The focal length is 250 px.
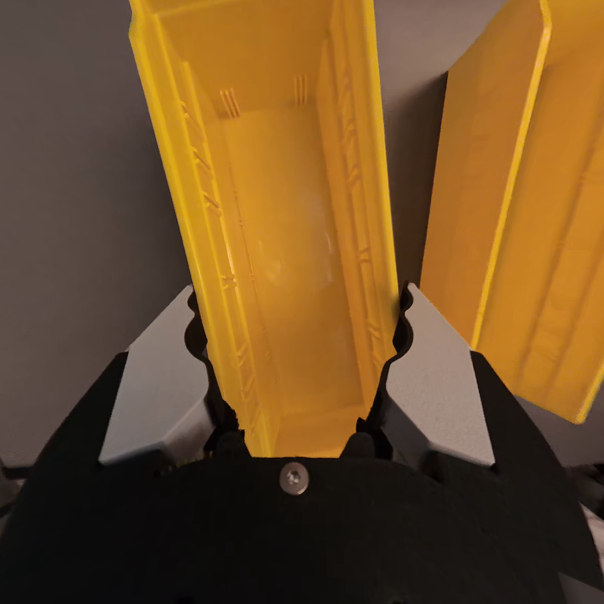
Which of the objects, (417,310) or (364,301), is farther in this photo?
(364,301)

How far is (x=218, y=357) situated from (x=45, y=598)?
10.1 centimetres

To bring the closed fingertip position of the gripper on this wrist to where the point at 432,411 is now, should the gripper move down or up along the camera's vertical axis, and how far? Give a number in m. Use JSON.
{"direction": "down", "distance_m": 0.043}

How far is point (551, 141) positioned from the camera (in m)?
0.20

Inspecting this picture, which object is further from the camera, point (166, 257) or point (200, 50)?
point (166, 257)

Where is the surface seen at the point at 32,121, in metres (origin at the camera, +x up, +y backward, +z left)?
(0.141, -0.198, 0.210)

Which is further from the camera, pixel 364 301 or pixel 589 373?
pixel 589 373

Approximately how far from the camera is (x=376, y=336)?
0.516 ft

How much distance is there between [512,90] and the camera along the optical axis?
13.3 cm

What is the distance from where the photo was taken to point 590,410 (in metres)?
0.34

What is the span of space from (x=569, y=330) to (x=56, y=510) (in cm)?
30.3

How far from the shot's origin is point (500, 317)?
0.26 m

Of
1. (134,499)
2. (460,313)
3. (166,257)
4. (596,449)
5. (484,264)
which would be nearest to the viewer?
(134,499)

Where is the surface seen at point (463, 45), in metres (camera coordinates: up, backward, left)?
(0.198, -0.196, -0.125)

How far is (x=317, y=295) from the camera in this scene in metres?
0.22

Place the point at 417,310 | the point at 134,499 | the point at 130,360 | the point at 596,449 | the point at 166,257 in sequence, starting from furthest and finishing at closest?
the point at 596,449, the point at 166,257, the point at 417,310, the point at 130,360, the point at 134,499

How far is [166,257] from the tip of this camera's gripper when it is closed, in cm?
15.7

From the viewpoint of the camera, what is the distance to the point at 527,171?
0.725 ft

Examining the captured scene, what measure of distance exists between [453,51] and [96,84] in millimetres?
275

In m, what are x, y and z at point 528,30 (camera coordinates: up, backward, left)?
(0.132, -0.123, -0.110)

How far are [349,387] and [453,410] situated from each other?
17.4 centimetres

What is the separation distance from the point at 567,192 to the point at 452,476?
25.5cm

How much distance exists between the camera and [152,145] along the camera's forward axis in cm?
20.8

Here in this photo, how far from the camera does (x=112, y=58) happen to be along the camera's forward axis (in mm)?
188

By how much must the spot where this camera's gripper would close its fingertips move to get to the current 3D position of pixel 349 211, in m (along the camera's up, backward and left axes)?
(0.043, -0.007, -0.031)

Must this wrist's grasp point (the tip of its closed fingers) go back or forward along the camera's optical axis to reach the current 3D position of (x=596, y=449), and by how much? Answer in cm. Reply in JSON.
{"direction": "forward", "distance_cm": 21.0}

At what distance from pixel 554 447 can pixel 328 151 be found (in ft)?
1.62
